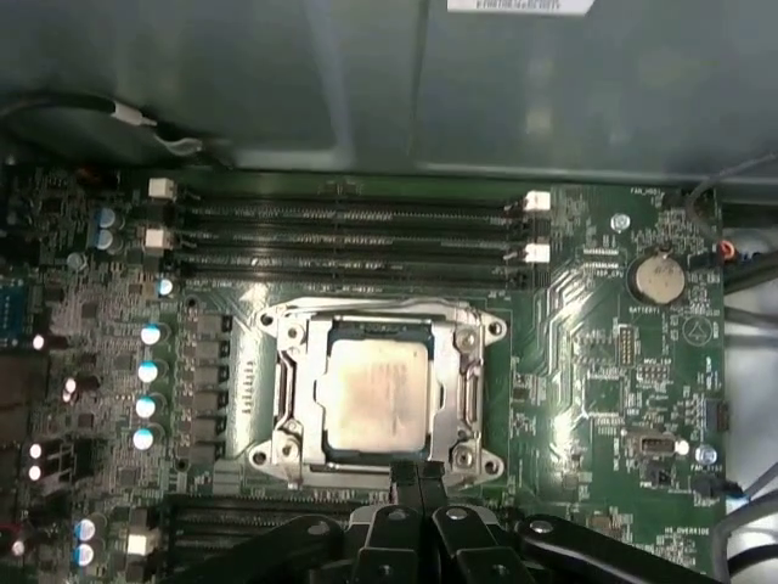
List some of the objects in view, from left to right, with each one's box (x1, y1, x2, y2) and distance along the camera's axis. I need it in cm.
green computer motherboard: [0, 167, 727, 584], 19.8 cm
black cable: [0, 92, 227, 168], 18.0 cm
black RAM slot: [179, 263, 549, 290], 18.9 cm
black RAM slot: [180, 217, 532, 241], 20.0 cm
black RAM slot: [186, 192, 523, 215], 20.1 cm
black RAM slot: [193, 242, 523, 268], 19.8 cm
metal CPU socket bracket: [248, 297, 508, 489], 18.9 cm
black cable: [686, 152, 778, 241], 18.7 cm
black cable: [710, 490, 778, 584], 16.7 cm
black cable: [723, 252, 778, 294], 20.9 cm
black cable: [725, 307, 778, 328], 21.0 cm
black cable: [728, 544, 778, 577], 19.6 cm
black cable: [744, 462, 778, 498], 16.3 cm

